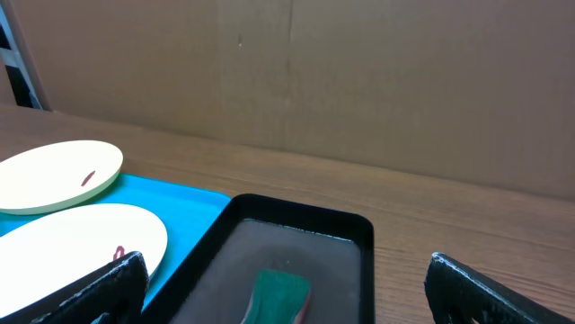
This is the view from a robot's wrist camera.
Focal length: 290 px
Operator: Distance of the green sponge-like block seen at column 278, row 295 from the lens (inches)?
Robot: 10.7in, roughly.
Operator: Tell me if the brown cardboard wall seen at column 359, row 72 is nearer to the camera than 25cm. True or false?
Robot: False
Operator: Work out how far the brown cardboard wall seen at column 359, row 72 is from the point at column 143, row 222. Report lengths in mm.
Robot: Somewhere around 440mm.
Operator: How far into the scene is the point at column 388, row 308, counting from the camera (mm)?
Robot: I'd say 300mm.
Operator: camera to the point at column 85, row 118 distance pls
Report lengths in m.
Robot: Roughly 0.774m from the viewpoint.
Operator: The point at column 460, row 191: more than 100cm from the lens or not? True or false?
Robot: False
